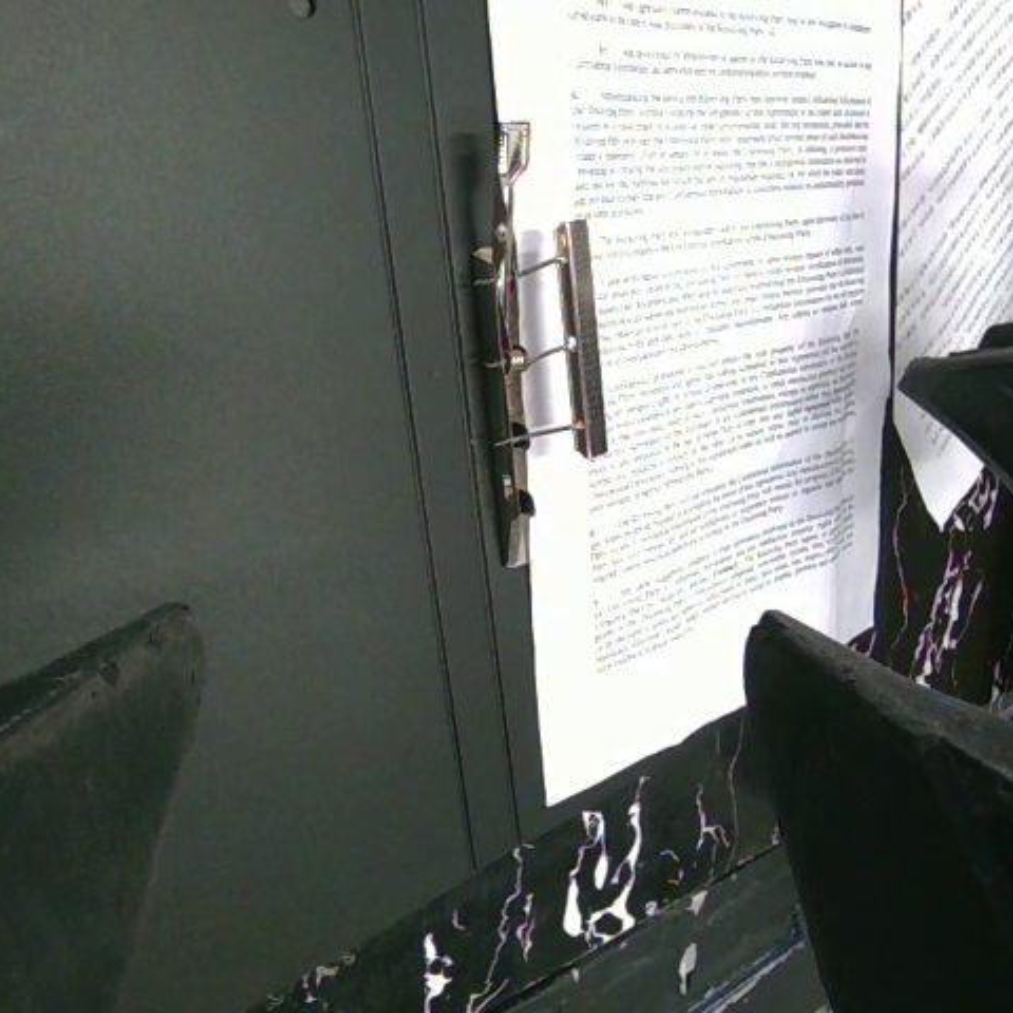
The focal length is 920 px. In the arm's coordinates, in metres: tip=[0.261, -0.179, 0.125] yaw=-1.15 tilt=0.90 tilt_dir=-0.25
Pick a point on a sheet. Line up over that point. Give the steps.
Sheet: at (703, 106)
Spot straight below the gripper: (215, 512)
Gap right in the image ≈ 0.175 m
Gap up in the image ≈ 0.119 m
Image right, in the arm's axes = (cos(yaw), sin(yaw)) = (cos(-1.15), sin(-1.15)) = (0.408, -0.913)
Image up, in the arm's axes = (-sin(yaw), cos(yaw)) = (0.913, 0.408)
Move = gap right * image right + gap up * image up = 0.175 * (0.408, -0.913) + 0.119 * (0.913, 0.408) = (0.180, -0.111) m
Target = tip + move = (0.261, -0.179) + (0.180, -0.111) = (0.441, -0.290) m
Length of the move = sqrt(0.180^2 + (-0.111)^2) = 0.211 m
Lined up already (within 0.02 m)? 0.211 >= 0.02, so no
